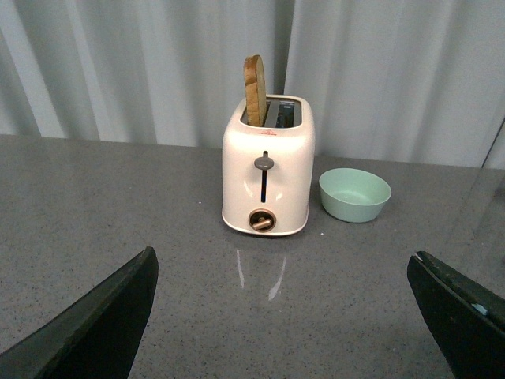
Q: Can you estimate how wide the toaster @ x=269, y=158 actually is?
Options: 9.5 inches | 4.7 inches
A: 4.7 inches
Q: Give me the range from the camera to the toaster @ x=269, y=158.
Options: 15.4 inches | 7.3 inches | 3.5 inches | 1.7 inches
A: 15.4 inches
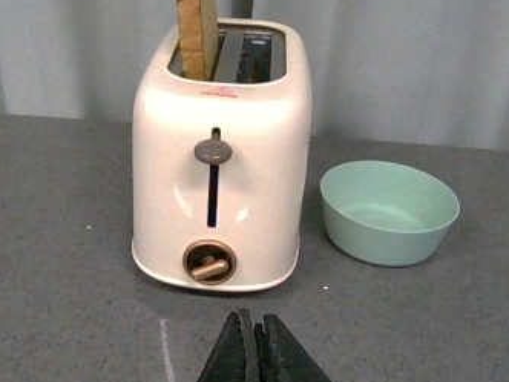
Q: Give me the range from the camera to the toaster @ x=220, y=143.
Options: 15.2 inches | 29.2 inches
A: 15.2 inches
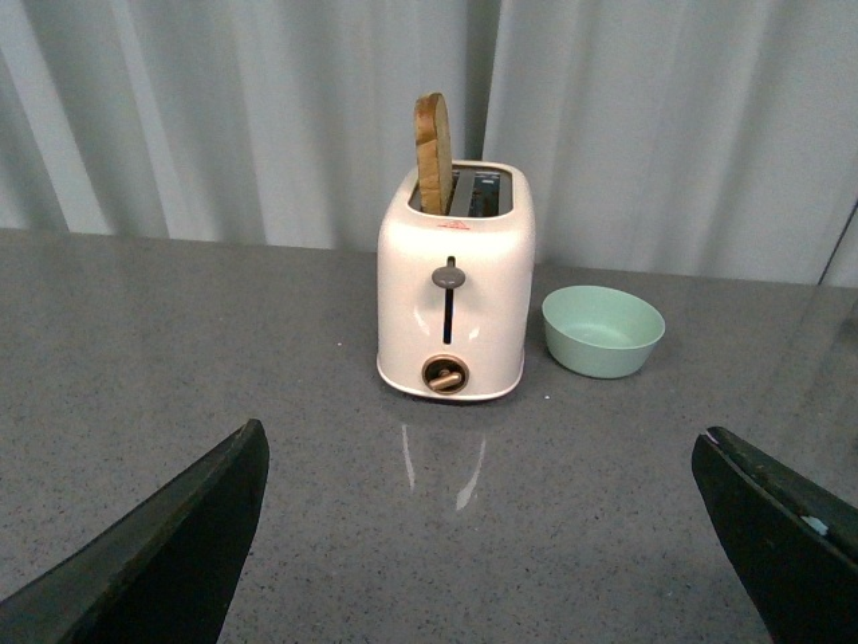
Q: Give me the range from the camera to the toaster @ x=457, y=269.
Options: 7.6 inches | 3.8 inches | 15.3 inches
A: 15.3 inches
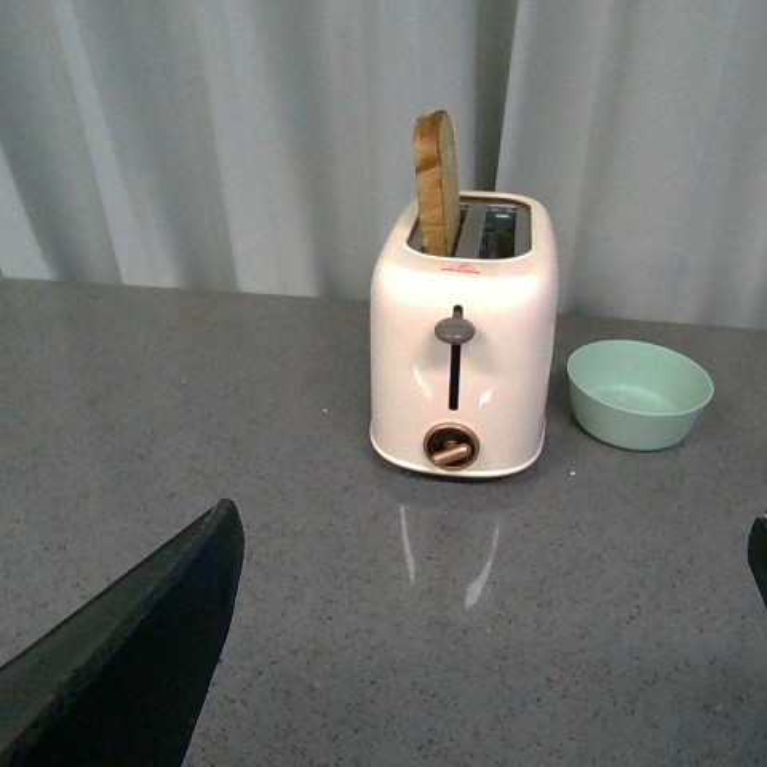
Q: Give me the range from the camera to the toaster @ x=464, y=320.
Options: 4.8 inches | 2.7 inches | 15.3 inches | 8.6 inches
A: 15.3 inches
